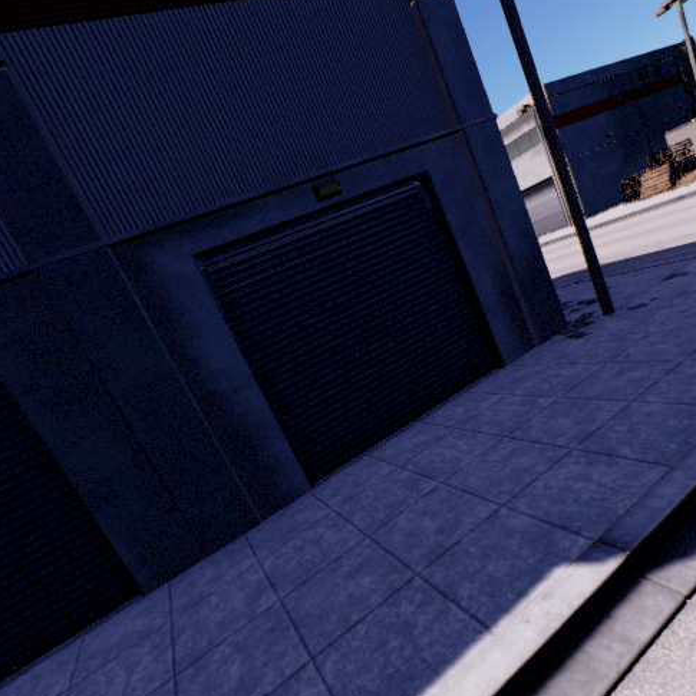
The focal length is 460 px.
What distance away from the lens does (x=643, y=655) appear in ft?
9.64

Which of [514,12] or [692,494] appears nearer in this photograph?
[692,494]

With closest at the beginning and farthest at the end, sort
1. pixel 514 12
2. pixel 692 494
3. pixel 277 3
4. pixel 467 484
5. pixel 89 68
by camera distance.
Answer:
pixel 692 494 → pixel 467 484 → pixel 89 68 → pixel 277 3 → pixel 514 12

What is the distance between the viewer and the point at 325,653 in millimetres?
4057

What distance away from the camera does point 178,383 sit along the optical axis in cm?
732

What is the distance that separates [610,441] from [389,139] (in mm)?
6900

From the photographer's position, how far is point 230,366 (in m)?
7.83

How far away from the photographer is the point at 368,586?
15.4 feet

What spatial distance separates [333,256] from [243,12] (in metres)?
4.16

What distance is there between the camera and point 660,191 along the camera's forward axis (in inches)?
1246

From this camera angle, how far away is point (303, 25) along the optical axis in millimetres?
8683

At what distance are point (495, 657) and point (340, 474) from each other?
5.10m

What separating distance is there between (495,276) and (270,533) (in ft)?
22.8

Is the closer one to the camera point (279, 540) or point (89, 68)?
point (279, 540)

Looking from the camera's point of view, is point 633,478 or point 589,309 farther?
point 589,309

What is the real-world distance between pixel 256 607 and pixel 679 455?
498 cm

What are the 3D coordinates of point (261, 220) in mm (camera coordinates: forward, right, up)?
(8182, -1432, 2136)

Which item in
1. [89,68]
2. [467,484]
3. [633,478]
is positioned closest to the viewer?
[633,478]

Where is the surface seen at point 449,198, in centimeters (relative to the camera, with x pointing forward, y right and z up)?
(966, 215, 306)

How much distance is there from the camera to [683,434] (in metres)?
4.67

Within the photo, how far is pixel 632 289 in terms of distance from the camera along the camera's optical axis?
439 inches

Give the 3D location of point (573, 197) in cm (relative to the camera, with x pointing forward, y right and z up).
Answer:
(966, 482, 317)

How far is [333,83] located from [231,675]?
919 centimetres
